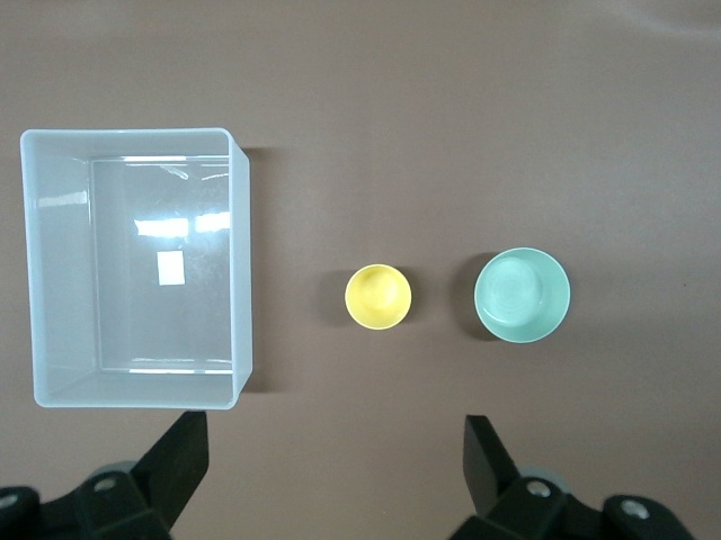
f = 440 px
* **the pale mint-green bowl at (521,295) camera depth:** 58.7 centimetres.
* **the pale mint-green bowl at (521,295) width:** 11.9 centimetres.
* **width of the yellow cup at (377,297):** 8.4 centimetres.
